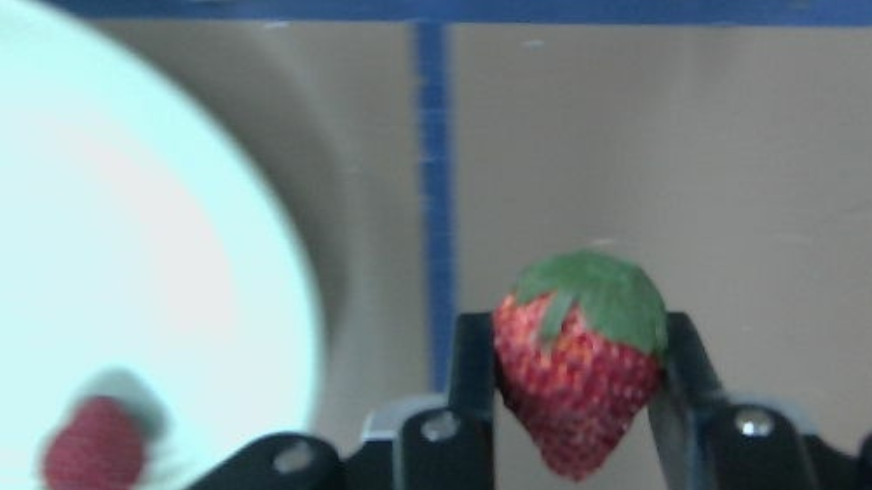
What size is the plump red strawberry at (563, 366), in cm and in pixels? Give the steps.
Actual span: about 3.3 cm
Edge pixels: (523, 422), (635, 267)
Span in the image = sqrt((635 - 523)^2 + (422 - 267)^2) = 191 px
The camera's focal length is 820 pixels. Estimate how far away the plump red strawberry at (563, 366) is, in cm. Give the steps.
Depth = focal length * actual span / span in the image = 820 * 3.3 / 191 = 14.2 cm
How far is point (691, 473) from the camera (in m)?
0.12
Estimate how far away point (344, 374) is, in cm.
26.8
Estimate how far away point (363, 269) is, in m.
0.25
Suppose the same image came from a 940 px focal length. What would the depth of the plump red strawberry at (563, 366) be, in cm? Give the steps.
Depth = focal length * actual span / span in the image = 940 * 3.3 / 191 = 16.2 cm
